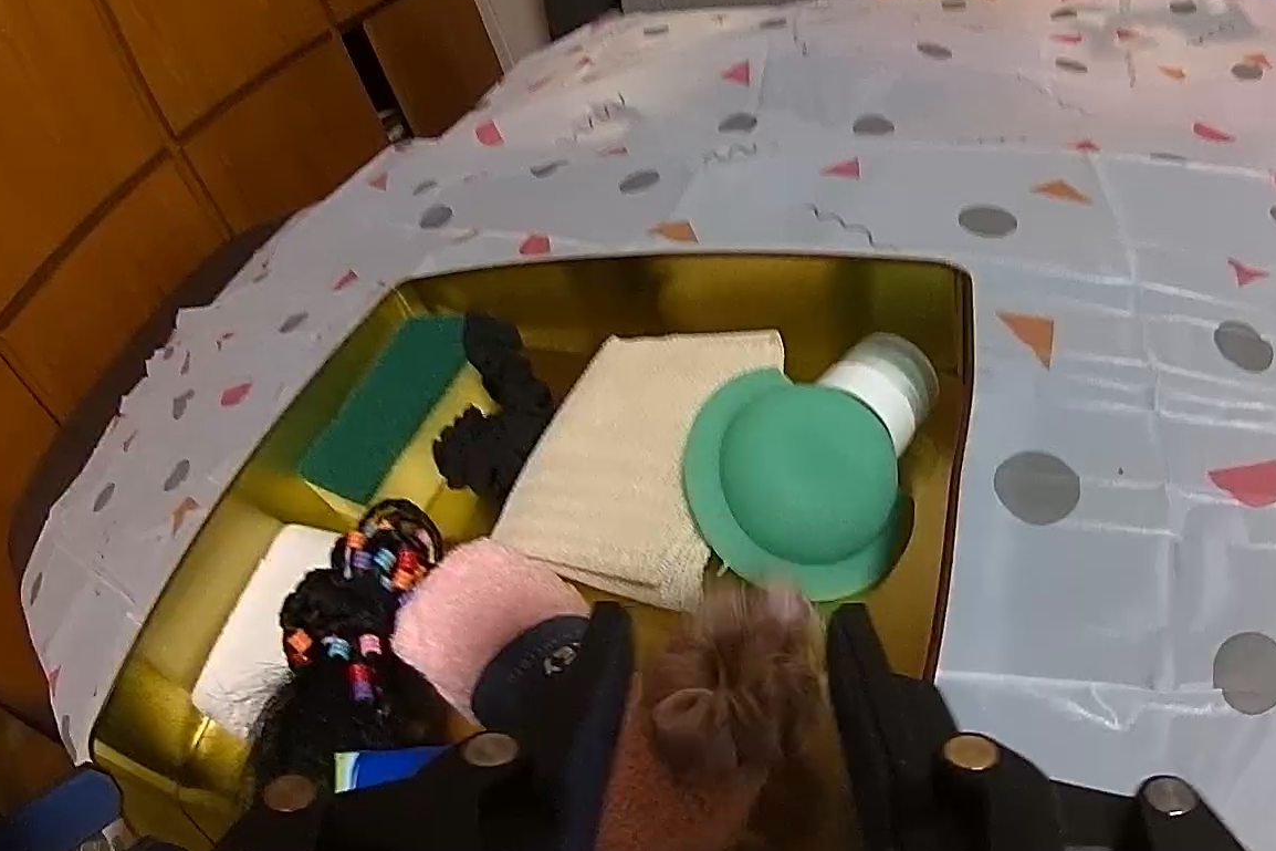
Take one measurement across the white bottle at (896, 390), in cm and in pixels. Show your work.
Physical size ~ 3.2 cm
Endpoints: (852, 350), (925, 416)
Apparent size = sqrt((925 - 852)**2 + (416 - 350)**2) = 98 px
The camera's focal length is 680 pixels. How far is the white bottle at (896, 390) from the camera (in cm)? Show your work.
Depth = focal length * physical size / apparent size = 680 * 3.2 / 98 = 22.2 cm
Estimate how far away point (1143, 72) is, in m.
0.447
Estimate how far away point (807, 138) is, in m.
0.432
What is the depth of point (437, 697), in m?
0.206
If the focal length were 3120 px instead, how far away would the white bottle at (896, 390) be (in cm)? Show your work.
Depth = focal length * physical size / apparent size = 3120 * 3.2 / 98 = 101.9 cm
